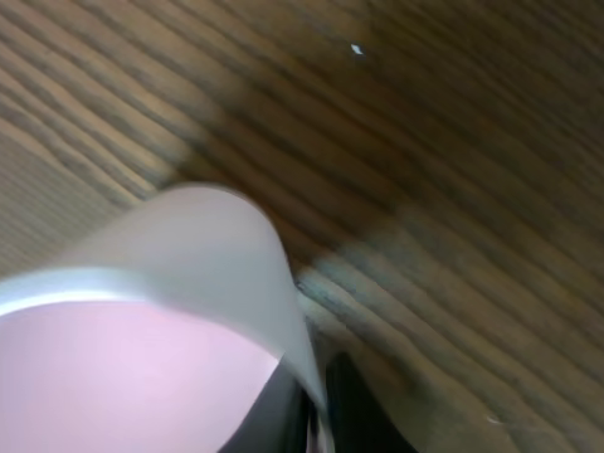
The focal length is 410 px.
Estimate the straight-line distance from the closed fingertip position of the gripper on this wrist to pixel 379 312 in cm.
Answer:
6.7

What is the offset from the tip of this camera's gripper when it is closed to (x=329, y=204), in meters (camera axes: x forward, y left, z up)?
(0.052, -0.009, 0.042)

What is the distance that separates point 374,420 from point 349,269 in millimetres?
92

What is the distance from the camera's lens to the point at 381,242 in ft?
0.49

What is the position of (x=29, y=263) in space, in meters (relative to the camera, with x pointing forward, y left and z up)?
(0.168, 0.112, -0.015)

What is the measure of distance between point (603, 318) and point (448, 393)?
6.3 centimetres

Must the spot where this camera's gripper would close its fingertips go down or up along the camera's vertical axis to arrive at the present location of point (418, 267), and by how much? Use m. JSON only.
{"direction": "up", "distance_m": 0.019}

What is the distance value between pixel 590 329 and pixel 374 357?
0.263 ft

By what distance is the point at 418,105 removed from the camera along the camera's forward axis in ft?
0.44

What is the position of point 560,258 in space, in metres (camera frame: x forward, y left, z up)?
(0.142, -0.091, -0.011)

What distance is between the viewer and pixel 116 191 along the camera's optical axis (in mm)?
155

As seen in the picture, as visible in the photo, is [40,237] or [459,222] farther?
[40,237]

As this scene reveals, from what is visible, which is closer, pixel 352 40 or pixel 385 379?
pixel 352 40

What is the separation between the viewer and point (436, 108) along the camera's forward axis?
13.4cm

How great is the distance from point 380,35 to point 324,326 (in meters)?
0.11

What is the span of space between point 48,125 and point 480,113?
15.4cm

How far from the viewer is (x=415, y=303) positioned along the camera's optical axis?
15.3 centimetres

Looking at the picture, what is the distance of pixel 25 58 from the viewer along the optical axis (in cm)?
14.6

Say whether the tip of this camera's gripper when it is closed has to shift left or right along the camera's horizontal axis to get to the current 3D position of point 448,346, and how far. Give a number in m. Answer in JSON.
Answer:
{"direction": "right", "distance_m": 0.056}

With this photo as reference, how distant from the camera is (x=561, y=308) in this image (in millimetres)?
147

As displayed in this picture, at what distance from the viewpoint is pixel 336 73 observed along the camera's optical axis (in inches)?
5.32

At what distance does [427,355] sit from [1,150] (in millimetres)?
182

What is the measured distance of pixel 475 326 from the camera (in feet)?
0.50

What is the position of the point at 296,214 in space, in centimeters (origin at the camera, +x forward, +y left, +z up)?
(14.9, 0.2, 0.4)
